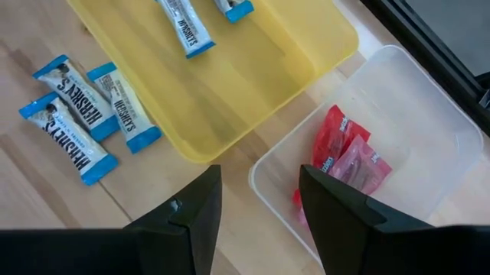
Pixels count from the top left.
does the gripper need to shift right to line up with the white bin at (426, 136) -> yes
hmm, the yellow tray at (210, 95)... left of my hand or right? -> left
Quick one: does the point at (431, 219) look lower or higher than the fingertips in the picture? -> lower
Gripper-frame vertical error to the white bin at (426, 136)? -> down: 0.043 m
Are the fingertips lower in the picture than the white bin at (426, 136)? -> yes
